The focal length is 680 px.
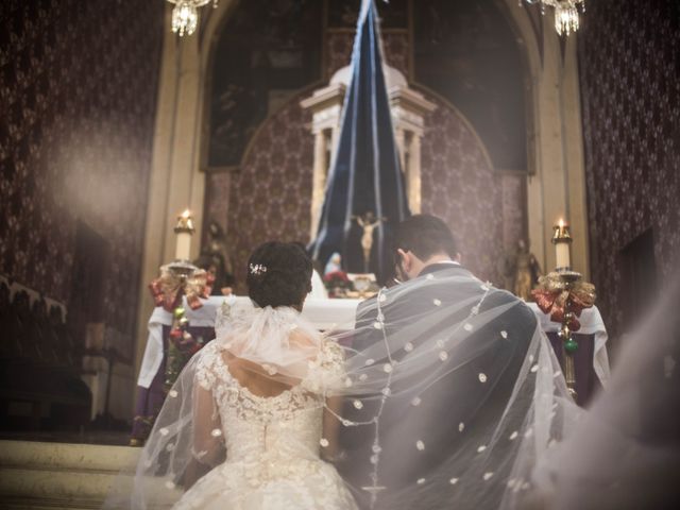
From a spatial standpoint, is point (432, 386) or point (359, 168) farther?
point (359, 168)

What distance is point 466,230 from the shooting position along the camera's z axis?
8211 millimetres

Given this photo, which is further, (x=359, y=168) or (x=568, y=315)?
(x=359, y=168)

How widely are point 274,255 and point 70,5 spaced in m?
4.92

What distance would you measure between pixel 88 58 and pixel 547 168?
5.25 m

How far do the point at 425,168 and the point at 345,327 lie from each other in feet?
20.5

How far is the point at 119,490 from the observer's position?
7.20ft

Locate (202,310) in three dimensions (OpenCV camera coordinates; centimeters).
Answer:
(-77, 31, 380)

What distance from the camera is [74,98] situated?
6008 mm

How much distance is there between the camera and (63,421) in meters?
5.63

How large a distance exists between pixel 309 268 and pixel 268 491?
677mm

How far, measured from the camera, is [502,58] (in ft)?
28.3

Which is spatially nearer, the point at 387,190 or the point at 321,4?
the point at 387,190

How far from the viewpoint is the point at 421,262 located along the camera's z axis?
7.75ft

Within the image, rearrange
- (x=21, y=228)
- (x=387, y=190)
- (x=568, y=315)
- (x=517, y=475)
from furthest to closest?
(x=387, y=190) → (x=21, y=228) → (x=568, y=315) → (x=517, y=475)

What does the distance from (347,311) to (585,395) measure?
1.37 metres

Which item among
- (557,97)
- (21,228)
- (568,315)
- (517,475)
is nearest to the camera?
(517,475)

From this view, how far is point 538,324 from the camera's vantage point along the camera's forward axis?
2.24 meters

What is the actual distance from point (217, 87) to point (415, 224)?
680cm

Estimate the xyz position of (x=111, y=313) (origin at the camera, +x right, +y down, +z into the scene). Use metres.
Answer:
(-2.36, 0.61, 7.04)

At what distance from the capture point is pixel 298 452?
2.00m

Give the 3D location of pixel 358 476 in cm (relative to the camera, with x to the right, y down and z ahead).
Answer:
(6, 69, 212)

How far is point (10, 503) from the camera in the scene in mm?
3090
